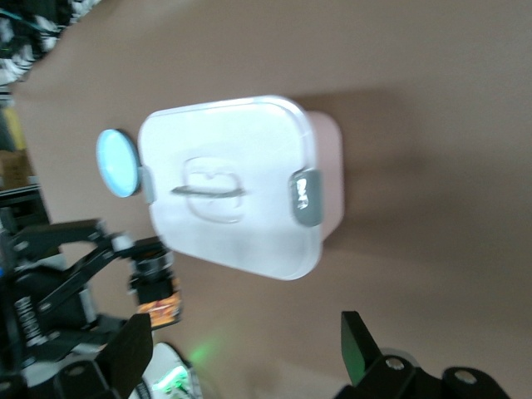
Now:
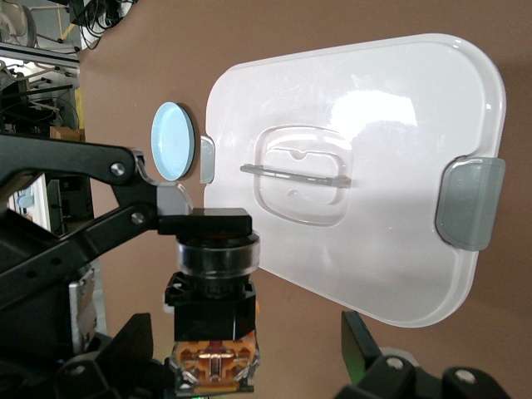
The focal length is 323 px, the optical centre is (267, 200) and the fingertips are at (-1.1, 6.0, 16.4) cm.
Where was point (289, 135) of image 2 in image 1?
[201, 162]
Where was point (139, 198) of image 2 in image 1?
[105, 245]
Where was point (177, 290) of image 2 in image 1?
[136, 281]
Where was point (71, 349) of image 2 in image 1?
[86, 321]
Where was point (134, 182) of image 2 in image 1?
[99, 240]
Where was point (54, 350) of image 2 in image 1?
[80, 322]
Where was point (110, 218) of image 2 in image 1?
[95, 258]
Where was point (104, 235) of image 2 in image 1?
[93, 266]
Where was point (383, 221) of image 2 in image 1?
[265, 215]
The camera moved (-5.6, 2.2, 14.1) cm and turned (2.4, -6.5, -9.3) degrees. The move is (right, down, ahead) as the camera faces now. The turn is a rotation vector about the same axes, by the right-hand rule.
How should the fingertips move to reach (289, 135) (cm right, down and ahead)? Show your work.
Match in image 1: (201, 162)
Lens distortion: small
Without the rotation = (201, 162) rotated by (-2.4, 6.5, 9.3) degrees = (244, 169)
Parallax in x = 244 - 289 = -45 px
Pixels from centre = 244 - 267 = -23 px
Depth = (focal length · move right - pixels from centre · move ahead) / parallax = (323 · (-5.6) - (-23) · 14.1) / (-45) = (-1808.8 - (-324.3)) / (-45) = -1484.5 / (-45) = 33.0 cm
Right of the camera = (x - centre x) · depth / focal length = (289 - 267) · 33.0 / 323 = 2.2 cm
Down from the camera = (y - centre y) · depth / focal length = (135 - 200) · 33.0 / 323 = -6.6 cm
Offset = (right, down, depth) - fingertips = (2.2, -6.6, 33.0) - (-1.1, 6.0, 16.4) = (3.3, -12.6, 16.6) cm
Would the fingertips close on that exact spot? no
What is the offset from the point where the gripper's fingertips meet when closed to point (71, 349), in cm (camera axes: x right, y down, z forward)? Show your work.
Match in image 1: (86, 321)
Lens distortion: small
Without the rotation = (86, 321) rotated by (-2.4, 6.5, 9.3) degrees = (112, 302)
Parallax in y = 302 - 349 = -47 px
Pixels from centre = 302 - 200 = 102 px
Depth = (focal length · move down - pixels from centre · move ahead) / parallax = (323 · 2.2 - 102 · 14.1) / (-47) = (710.6 - 1438.2) / (-47) = -727.6 / (-47) = 15.5 cm
Right of the camera ≈ -9.6 cm
Down from the camera ≈ 7.2 cm
Offset = (right, down, depth) - fingertips = (-9.6, 7.2, 15.5) - (-1.1, 6.0, 16.4) = (-8.5, 1.2, -0.9) cm
Would the fingertips close on that exact spot? no
